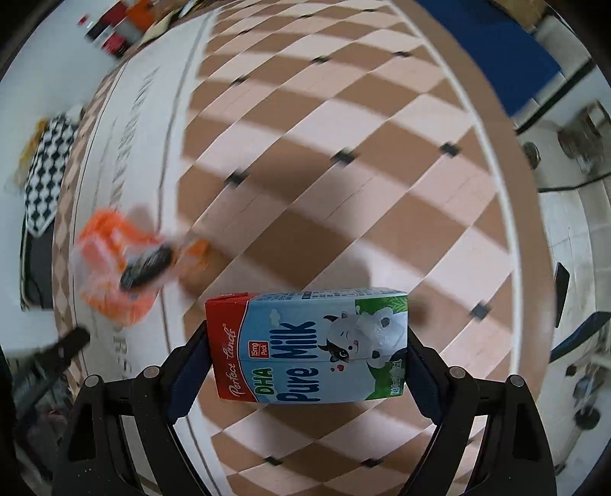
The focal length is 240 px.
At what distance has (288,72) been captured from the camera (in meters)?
0.164

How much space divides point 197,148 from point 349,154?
12.8cm

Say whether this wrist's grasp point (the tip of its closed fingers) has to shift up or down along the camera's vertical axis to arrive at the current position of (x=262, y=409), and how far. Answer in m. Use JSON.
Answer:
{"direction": "down", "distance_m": 0.075}

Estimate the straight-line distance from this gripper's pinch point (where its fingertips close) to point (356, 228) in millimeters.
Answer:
65

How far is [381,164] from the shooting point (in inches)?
5.64

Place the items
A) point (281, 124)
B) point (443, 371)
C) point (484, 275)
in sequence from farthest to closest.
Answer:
1. point (281, 124)
2. point (484, 275)
3. point (443, 371)

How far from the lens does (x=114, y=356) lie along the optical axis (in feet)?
0.596

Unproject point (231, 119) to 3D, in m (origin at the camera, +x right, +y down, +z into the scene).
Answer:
(-0.062, -0.118, 0.170)

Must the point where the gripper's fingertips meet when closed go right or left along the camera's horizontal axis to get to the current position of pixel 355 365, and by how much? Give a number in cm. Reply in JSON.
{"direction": "right", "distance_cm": 1.9}

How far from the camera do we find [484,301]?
0.123 m

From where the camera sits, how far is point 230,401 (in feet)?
0.500

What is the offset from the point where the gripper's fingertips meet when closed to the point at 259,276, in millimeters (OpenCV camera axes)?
(-30, -24, 25)

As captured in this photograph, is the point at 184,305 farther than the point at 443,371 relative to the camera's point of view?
Yes

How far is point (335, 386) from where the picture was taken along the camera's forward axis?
8.6 cm

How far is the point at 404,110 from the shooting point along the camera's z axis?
5.59 inches

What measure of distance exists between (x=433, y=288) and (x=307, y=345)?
92mm

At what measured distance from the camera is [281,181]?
0.156 metres

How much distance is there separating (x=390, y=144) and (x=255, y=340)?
148mm

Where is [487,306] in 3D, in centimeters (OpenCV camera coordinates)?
(12.5, 3.3, 12.2)

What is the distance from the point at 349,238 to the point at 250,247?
0.066 metres

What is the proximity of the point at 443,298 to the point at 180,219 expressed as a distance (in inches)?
7.90

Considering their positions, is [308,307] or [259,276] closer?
[308,307]

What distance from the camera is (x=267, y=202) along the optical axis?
0.156m

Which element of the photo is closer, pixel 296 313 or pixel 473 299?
pixel 296 313

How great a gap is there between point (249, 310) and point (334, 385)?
0.153ft

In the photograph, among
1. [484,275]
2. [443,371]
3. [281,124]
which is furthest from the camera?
[281,124]

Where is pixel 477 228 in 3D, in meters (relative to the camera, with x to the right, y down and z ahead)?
(0.117, -0.020, 0.128)
